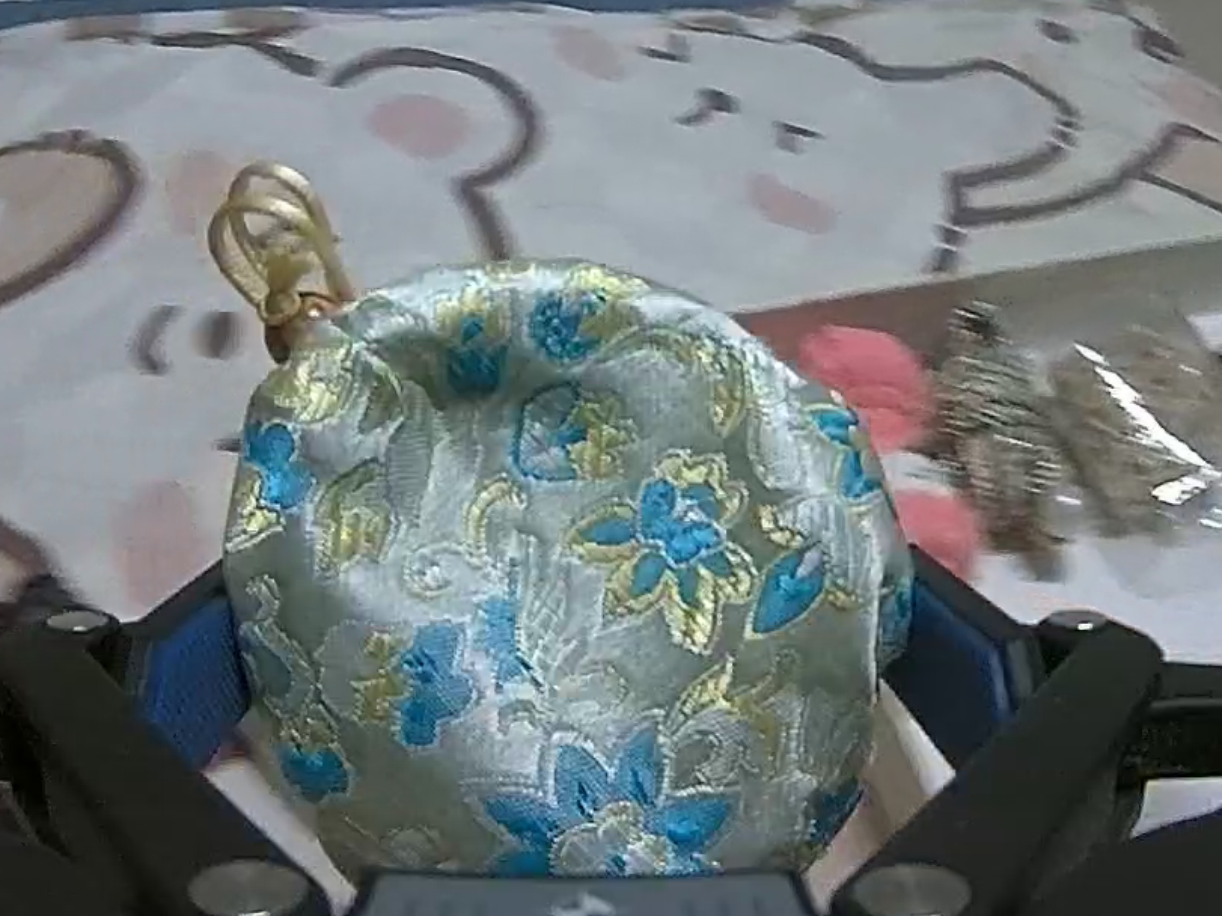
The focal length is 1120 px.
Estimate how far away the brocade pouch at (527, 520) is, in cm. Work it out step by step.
Actual size ~ 7.5 cm
Opposite edges: (226, 520), (897, 520)
Size in the image = 897 - 226 = 671 px
Distance from the camera = focal length * actual size / size in the image = 1120 * 7.5 / 671 = 12.5 cm
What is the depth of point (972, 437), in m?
0.374
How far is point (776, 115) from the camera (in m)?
0.550
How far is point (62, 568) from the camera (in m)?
0.325
